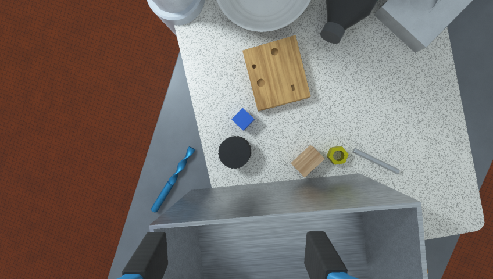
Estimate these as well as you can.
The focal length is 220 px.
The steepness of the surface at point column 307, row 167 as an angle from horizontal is 0 degrees.
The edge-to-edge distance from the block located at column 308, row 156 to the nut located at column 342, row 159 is 0.008 m.
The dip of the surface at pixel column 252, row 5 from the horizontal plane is 0 degrees.
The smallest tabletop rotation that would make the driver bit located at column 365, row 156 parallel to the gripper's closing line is 26 degrees.
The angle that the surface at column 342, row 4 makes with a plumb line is 53 degrees.
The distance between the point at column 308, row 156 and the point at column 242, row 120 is 0.113 m.
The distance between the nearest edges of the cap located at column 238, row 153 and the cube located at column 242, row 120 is 0.011 m.
